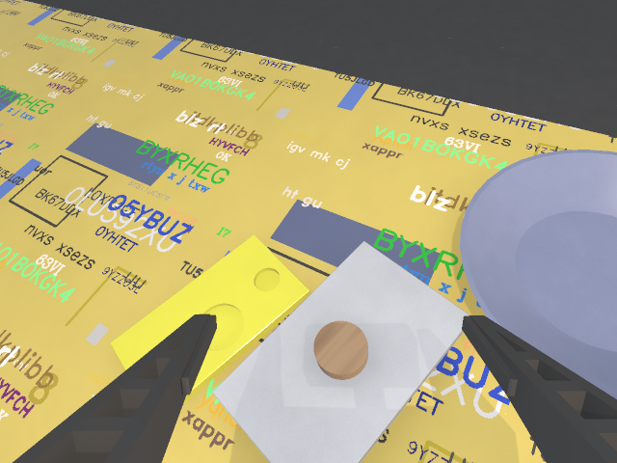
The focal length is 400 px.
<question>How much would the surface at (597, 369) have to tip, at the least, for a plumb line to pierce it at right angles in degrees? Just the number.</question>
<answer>34</answer>
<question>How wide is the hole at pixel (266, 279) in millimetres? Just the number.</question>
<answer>18</answer>
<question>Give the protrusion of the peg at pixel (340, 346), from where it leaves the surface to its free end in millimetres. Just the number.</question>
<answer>11</answer>
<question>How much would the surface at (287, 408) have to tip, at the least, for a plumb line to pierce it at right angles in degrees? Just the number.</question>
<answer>0</answer>
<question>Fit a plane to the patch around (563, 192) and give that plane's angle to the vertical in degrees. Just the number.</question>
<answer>61</answer>
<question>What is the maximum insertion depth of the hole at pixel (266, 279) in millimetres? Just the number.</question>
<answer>4</answer>
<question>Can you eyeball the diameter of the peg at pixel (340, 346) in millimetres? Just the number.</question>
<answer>30</answer>
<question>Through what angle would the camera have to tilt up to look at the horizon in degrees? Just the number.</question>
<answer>55</answer>
